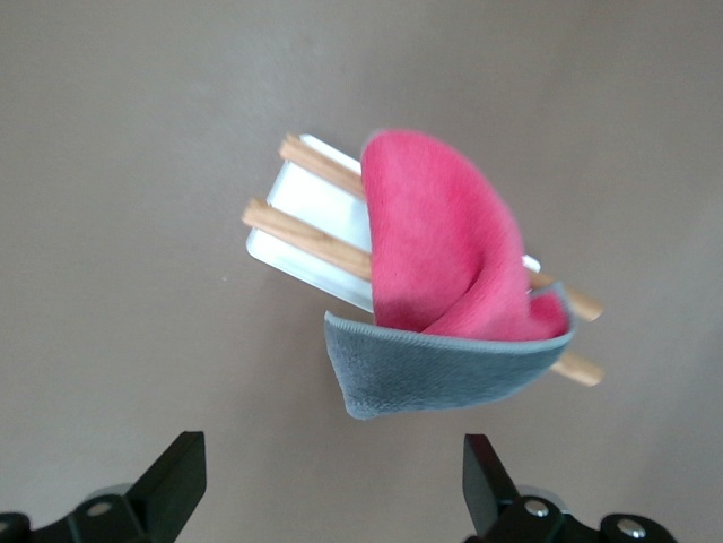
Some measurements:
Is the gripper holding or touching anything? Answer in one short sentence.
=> No, the gripper is open and isn't touching anything.
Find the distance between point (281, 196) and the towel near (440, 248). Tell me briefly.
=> Just about 15.7 cm.
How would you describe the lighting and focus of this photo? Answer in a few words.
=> Soft, even light; slightly soft focus.
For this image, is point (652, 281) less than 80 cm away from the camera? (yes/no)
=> Yes.
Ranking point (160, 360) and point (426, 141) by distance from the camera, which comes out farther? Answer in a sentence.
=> Point (160, 360) is further.
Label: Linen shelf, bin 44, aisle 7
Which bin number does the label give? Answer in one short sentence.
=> The label gives bin 44.
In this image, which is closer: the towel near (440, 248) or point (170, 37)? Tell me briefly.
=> Looks like the towel near (440, 248).
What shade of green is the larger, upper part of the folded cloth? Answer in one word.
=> Pink
